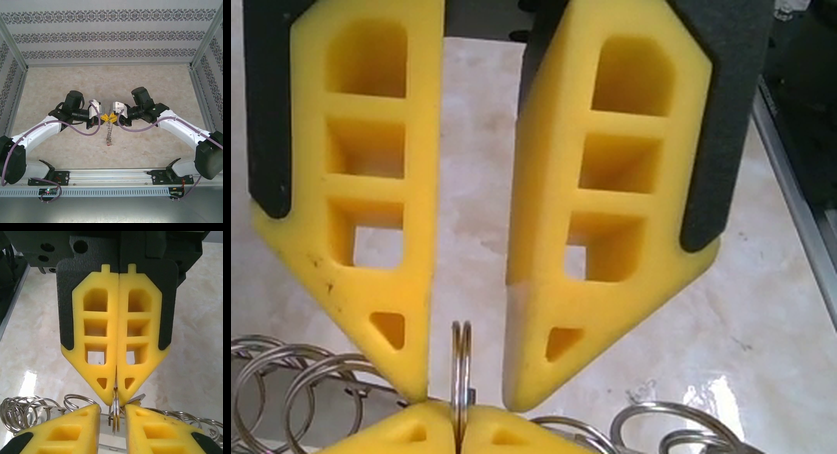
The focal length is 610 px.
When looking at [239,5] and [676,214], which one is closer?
[676,214]

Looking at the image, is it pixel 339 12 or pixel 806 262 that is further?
pixel 806 262

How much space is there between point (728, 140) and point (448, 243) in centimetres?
26.5

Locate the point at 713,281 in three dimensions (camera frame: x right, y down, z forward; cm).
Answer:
(9.5, 2.9, 34.2)

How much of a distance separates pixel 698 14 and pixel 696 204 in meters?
0.026

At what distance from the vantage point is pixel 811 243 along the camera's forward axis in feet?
1.199

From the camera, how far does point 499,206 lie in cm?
36.0

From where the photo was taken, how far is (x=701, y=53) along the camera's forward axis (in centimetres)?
8.5

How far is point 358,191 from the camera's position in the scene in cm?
8.2

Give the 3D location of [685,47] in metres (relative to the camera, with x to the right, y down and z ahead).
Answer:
(0.020, -0.024, 0.084)

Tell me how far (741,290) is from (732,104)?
27.1 cm

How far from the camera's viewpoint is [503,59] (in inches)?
17.74

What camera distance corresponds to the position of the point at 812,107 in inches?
16.44

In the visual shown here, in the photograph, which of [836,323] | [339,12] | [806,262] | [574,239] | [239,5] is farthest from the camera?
[239,5]

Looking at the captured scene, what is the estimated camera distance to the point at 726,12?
8.3cm

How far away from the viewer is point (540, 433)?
0.270ft

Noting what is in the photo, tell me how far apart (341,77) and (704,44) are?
0.050m

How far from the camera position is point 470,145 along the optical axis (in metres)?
0.391

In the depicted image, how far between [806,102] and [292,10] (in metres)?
0.404

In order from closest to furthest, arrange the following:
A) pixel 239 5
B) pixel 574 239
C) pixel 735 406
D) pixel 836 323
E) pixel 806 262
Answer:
pixel 574 239, pixel 735 406, pixel 836 323, pixel 806 262, pixel 239 5

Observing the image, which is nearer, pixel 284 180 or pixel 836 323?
pixel 284 180

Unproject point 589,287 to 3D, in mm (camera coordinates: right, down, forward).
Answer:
(8, 9, 89)
